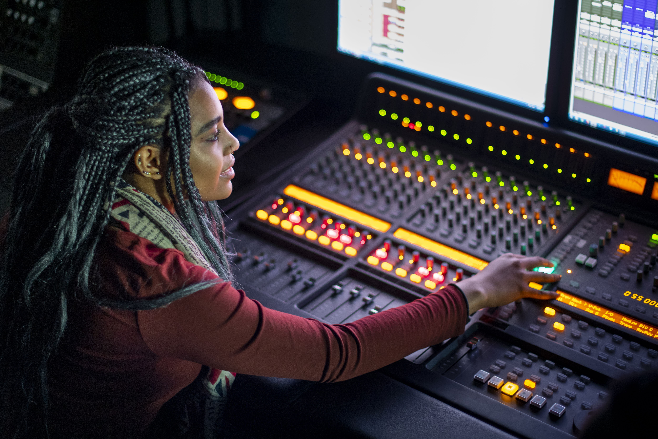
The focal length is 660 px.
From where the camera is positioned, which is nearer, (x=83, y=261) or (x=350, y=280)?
(x=83, y=261)

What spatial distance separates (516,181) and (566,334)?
524 mm

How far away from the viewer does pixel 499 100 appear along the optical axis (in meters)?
1.74

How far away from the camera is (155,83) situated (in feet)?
3.71

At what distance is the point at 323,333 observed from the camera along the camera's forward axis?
1197mm

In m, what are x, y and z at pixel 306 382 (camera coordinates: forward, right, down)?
(1.26, -0.04, 0.31)

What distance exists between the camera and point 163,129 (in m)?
1.15

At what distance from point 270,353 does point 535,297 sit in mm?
582

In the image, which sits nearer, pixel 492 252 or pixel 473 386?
pixel 473 386

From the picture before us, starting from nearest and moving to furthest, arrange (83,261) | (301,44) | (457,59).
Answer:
(83,261), (457,59), (301,44)

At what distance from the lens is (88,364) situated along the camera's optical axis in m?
1.16

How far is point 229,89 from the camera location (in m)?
2.20

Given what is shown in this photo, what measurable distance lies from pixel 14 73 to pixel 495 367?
186 cm

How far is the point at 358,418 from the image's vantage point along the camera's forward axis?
46.5 inches

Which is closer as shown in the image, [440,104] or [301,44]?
[440,104]

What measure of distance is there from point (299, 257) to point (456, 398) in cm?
56

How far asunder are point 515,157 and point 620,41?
1.27 ft

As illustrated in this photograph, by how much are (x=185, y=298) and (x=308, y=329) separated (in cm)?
23

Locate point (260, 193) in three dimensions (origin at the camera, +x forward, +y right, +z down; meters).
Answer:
(1.79, -0.19, -0.07)

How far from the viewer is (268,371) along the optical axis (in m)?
1.16

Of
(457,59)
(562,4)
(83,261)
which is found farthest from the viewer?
(457,59)

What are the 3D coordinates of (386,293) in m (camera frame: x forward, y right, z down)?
(1.48, 0.13, 0.16)

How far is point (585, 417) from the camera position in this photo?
1136 millimetres
